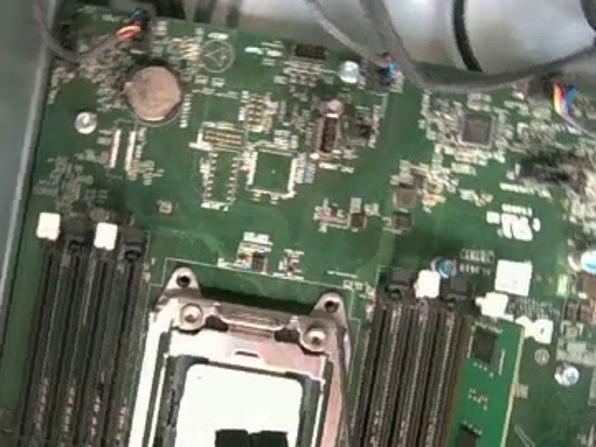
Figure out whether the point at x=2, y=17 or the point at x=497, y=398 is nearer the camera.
the point at x=2, y=17

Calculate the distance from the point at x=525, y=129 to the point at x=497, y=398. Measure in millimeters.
about 101 millimetres

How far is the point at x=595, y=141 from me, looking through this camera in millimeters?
about 263 millimetres

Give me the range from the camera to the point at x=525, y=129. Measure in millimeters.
about 260 millimetres

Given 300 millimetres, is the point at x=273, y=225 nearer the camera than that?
yep

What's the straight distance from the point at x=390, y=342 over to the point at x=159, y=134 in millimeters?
about 116 millimetres

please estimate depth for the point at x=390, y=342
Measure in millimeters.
about 251 millimetres

